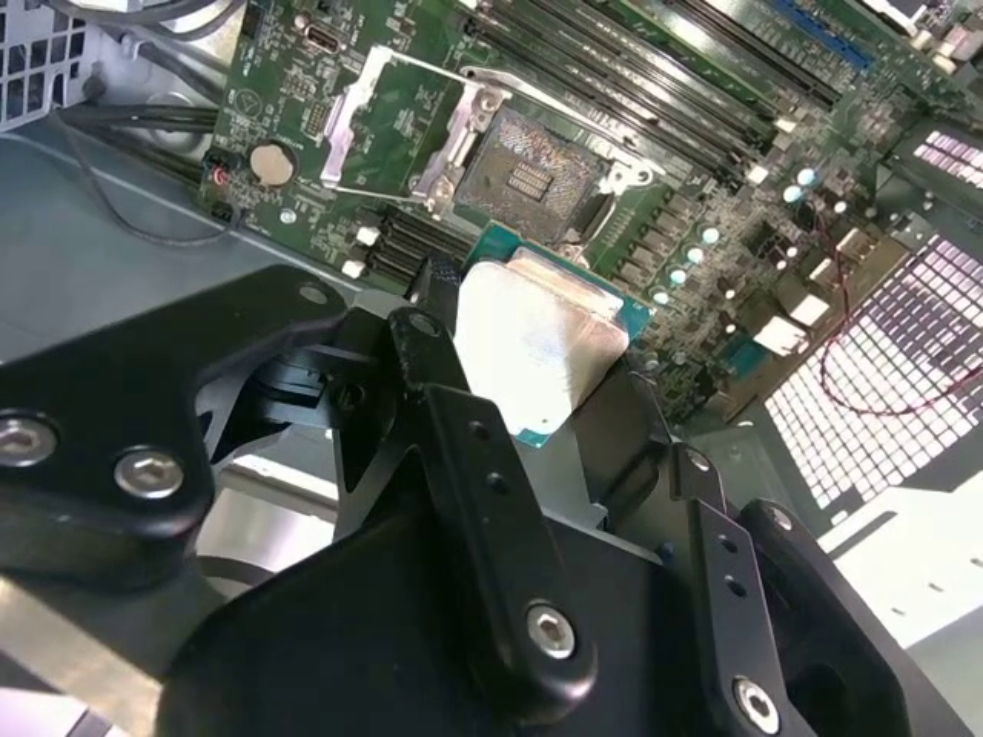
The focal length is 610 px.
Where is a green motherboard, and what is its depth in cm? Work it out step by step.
Pixel: (687, 146)
Endpoints: (209, 210), (873, 210)
Size in pixels = 873 - 209 = 664 px
Physical size ≈ 32.4 cm
Distance = focal length * physical size / size in pixels = 610 * 32.4 / 664 = 29.8 cm
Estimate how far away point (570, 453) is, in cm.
31.5
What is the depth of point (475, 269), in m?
0.132
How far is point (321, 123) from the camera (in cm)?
28.3
